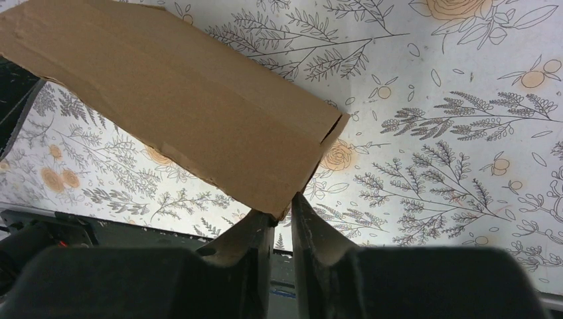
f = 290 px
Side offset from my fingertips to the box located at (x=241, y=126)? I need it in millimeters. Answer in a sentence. The left/right displacement of the box located at (x=241, y=126) relative to the tool tip is 20 mm left.
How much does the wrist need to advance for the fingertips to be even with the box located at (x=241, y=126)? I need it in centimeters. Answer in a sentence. Along the gripper's pointing direction, the box located at (x=241, y=126) lies ahead of the fingertips by 1.9 cm.
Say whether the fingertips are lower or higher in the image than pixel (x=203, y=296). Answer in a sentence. The fingertips are higher in the image.
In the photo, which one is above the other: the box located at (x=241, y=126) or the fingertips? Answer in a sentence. In the photo, the box located at (x=241, y=126) is above the fingertips.
